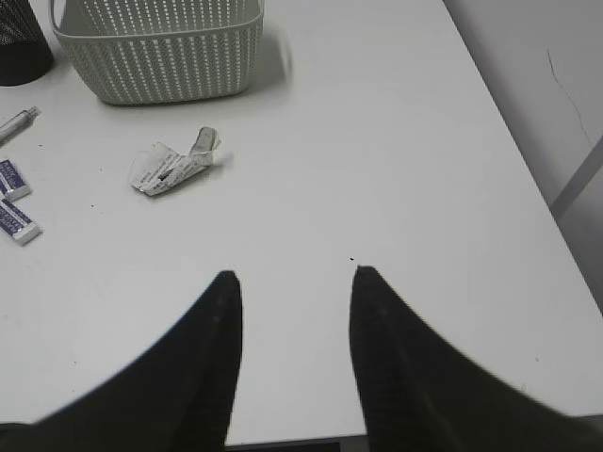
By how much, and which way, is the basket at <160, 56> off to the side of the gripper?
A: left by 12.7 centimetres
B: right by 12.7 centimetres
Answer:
A
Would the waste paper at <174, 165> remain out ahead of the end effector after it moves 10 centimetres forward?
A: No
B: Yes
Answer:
B
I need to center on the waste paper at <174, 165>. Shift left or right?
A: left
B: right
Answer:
A
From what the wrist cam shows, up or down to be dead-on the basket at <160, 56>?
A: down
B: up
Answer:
B
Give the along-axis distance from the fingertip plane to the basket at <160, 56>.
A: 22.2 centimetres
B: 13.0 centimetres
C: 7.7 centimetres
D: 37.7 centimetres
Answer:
D
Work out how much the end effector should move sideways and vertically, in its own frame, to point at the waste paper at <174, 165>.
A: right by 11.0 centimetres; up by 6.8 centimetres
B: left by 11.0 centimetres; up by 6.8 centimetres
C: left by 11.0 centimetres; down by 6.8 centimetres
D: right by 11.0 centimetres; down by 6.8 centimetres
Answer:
C
